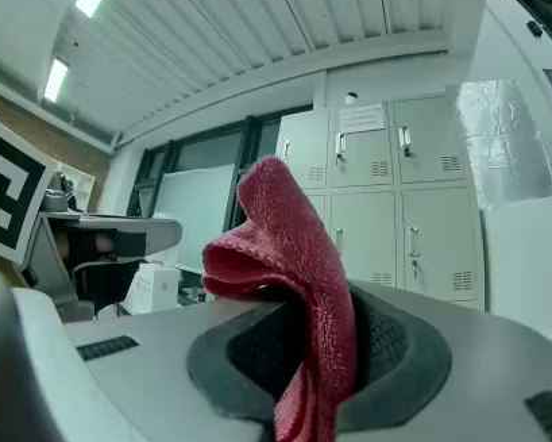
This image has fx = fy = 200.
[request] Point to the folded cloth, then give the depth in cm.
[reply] x=329, y=306, 8 cm
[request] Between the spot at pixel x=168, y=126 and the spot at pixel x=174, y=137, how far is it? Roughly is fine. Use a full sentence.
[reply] A straight line from the spot at pixel x=174, y=137 to the spot at pixel x=168, y=126 would be 27 cm long.
